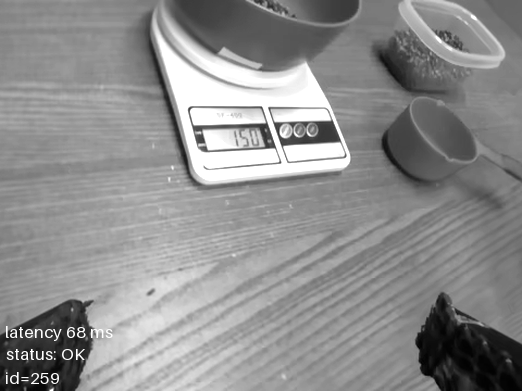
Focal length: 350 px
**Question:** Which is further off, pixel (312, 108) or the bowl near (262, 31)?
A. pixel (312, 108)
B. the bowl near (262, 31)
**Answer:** A

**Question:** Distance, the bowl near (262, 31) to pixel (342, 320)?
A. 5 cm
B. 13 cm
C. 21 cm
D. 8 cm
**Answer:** C

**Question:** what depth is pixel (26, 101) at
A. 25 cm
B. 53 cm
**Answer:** A

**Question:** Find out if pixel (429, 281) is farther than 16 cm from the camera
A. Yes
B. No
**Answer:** A

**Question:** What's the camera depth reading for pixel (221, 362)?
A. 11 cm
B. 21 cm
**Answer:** B

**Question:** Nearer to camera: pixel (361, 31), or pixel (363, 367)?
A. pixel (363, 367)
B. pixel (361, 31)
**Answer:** A

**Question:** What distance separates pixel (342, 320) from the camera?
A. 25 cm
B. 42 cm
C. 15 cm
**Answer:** A

